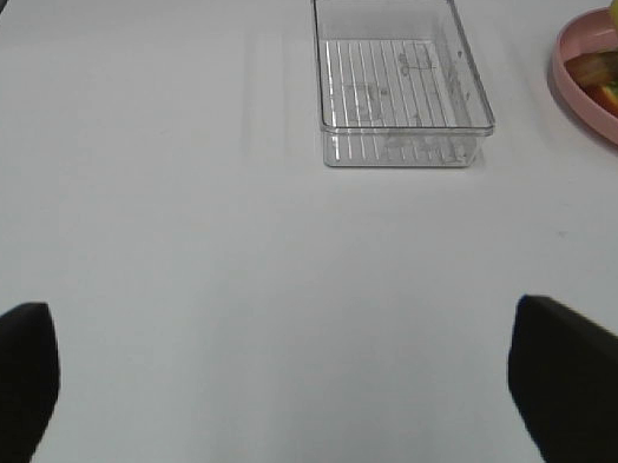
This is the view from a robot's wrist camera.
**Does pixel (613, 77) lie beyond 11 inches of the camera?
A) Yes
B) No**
A

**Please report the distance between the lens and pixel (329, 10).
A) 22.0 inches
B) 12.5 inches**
A

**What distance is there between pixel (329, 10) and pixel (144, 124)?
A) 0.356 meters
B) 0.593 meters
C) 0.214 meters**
C

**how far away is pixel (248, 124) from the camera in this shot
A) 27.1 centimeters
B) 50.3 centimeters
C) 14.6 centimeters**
B

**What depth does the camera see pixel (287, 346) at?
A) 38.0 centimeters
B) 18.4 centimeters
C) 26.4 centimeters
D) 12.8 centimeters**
A

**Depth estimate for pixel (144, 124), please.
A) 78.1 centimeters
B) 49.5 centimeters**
B

